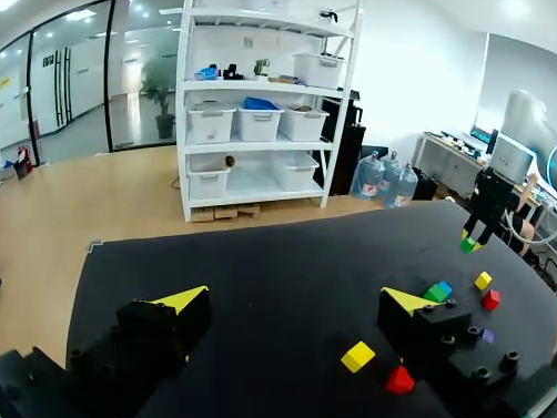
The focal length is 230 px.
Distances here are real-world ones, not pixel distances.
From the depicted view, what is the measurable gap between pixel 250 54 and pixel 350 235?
5.409 feet

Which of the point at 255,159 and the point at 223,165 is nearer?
the point at 223,165

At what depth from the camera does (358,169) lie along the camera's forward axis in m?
2.096

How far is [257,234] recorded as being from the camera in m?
0.489

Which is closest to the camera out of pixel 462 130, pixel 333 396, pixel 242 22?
pixel 333 396

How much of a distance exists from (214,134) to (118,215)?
3.419ft

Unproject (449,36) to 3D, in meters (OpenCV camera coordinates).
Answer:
(2.148, -2.233, 1.738)

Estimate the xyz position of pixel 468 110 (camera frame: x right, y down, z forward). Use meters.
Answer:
(2.814, -1.482, 2.389)

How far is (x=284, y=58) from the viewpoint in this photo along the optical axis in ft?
5.249

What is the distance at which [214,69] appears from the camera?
3.990 feet

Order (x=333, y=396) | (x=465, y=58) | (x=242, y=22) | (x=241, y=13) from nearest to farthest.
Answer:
(x=333, y=396) < (x=241, y=13) < (x=242, y=22) < (x=465, y=58)

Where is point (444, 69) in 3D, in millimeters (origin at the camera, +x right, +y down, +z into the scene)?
(2063, -1777, 1995)

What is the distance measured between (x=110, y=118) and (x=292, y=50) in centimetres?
240.6

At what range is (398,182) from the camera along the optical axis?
75.09 inches

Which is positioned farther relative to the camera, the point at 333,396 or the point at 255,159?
the point at 255,159

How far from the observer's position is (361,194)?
7.055 feet

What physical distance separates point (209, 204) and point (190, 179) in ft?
0.738

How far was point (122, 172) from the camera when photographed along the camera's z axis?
6.947 ft

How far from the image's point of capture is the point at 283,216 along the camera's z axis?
5.883 feet

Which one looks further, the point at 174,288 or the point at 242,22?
the point at 242,22

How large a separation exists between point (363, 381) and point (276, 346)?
134mm

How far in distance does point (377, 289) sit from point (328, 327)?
0.130 m

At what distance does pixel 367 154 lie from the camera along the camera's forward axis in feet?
7.451
